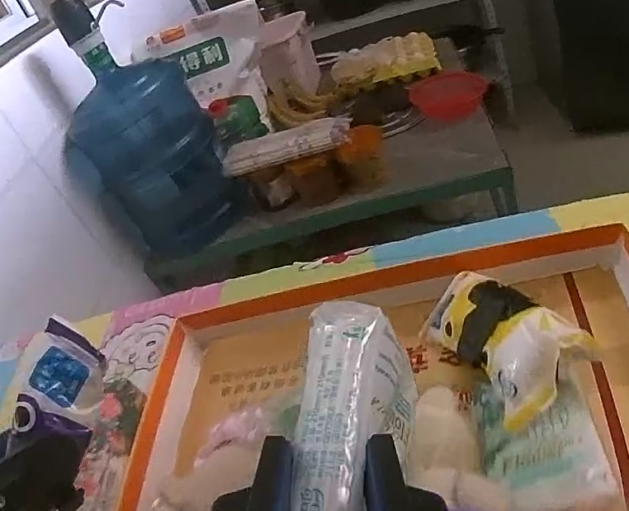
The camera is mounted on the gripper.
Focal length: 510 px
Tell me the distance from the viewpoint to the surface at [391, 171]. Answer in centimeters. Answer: ~98.2cm.
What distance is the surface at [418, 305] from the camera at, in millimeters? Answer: ~306mm.
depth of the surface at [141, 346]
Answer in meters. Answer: ~0.391m.
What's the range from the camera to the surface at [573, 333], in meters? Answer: ~0.187m.
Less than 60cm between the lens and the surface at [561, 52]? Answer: No.
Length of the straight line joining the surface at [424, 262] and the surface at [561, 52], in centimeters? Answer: ~163.0cm.
